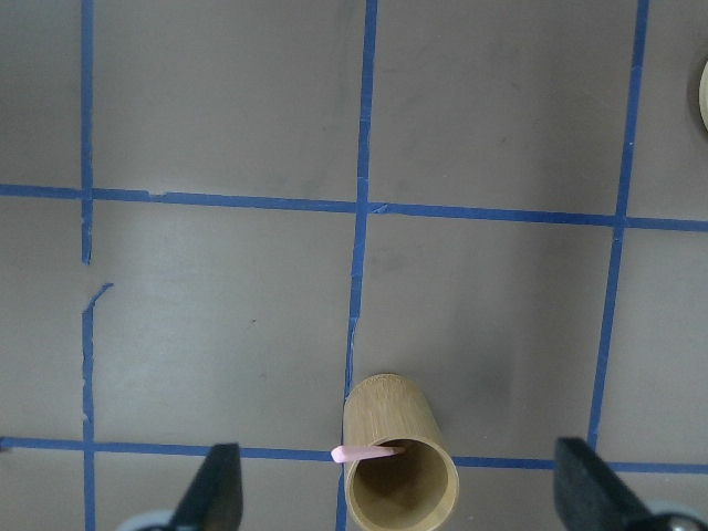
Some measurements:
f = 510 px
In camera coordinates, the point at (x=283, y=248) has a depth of 465 mm.
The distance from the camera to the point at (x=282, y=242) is 465 mm.
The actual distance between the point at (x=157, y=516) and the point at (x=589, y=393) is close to 431 mm.
